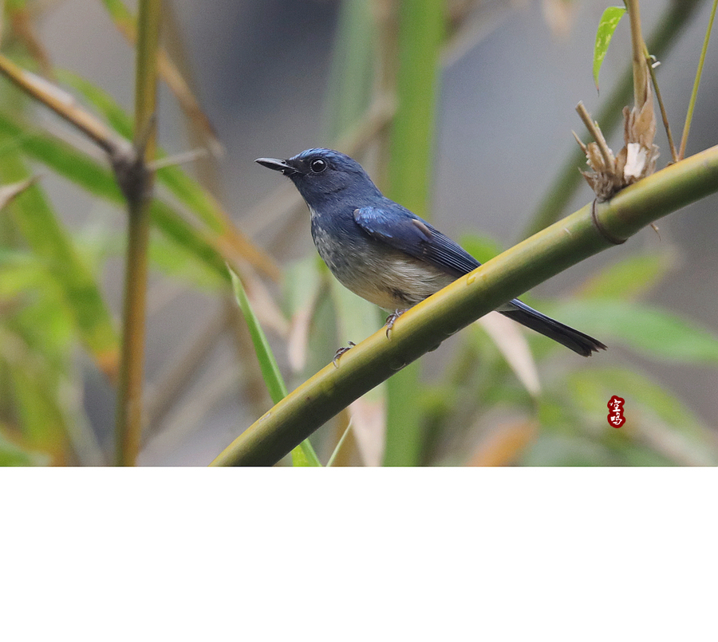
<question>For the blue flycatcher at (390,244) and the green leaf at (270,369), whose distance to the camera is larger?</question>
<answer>the blue flycatcher</answer>
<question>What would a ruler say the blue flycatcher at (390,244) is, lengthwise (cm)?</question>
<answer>14.2 cm</answer>
